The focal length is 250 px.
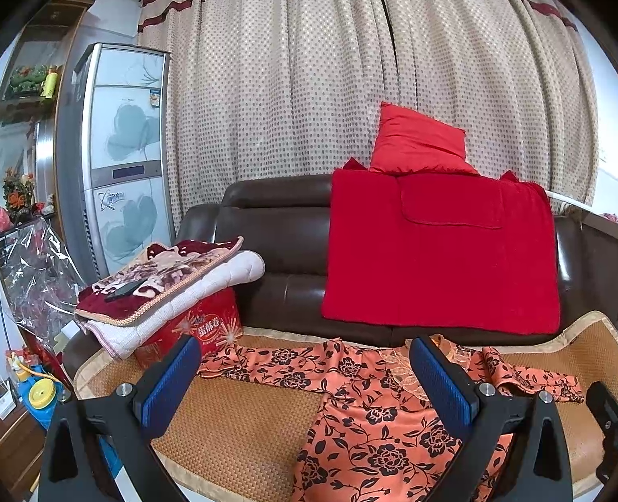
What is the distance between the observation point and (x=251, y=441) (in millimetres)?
358

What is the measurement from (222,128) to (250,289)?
85.7 cm

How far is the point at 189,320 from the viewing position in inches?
21.24

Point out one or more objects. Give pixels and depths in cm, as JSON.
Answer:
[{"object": "red box", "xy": [208, 327], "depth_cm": 60.3}, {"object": "red blanket", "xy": [441, 255], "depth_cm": 69.7}, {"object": "tall appliance", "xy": [120, 158], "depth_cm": 91.0}, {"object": "red cushion", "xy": [417, 142], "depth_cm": 86.3}]

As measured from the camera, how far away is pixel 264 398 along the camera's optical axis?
472mm

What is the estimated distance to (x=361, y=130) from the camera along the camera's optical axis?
0.997m

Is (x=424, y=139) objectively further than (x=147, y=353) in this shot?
Yes

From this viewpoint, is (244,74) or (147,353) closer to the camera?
(147,353)

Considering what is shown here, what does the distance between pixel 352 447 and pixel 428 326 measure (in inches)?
17.61

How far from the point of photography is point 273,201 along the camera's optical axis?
0.941 meters

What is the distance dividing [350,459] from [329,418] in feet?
0.344

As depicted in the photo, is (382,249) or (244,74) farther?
(244,74)

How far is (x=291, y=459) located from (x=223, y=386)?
0.257 metres

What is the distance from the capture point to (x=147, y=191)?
1.092m

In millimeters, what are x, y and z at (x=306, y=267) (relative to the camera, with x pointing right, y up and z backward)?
(-7, -57, -834)

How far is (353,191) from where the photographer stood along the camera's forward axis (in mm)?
819

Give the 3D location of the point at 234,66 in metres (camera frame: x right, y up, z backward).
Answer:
(-0.381, 0.987, -0.985)

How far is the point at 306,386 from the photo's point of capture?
0.498 m
